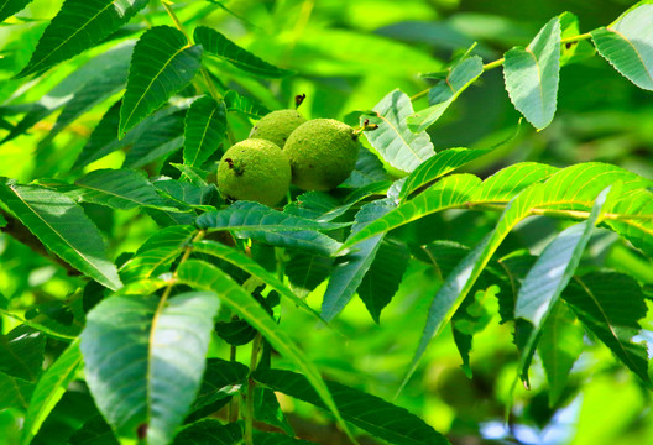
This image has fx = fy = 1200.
Please work out how wide the green walnut at (255, 172) is. Roughly is fine.
Somewhere near 5 centimetres.

distance from camera to the stem at (503, 59)? Roughly is fine.
Maybe 79 centimetres.

Actual length of the green leaf at (552, 281), please. Roughly is fine.
It measures roughly 11 centimetres.

